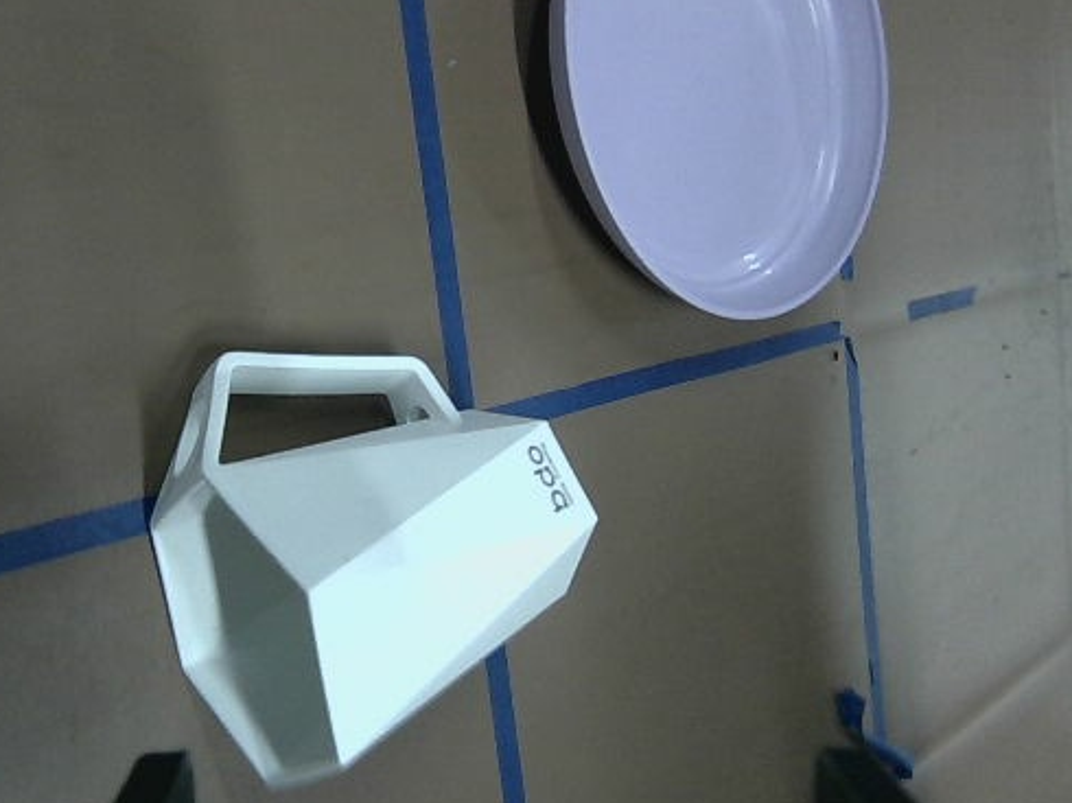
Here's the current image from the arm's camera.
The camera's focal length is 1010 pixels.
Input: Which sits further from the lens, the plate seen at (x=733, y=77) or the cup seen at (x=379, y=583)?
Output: the plate
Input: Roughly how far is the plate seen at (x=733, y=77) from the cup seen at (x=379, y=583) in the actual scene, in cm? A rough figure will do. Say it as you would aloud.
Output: twenty-nine centimetres
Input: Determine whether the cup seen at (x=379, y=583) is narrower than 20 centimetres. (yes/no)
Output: yes
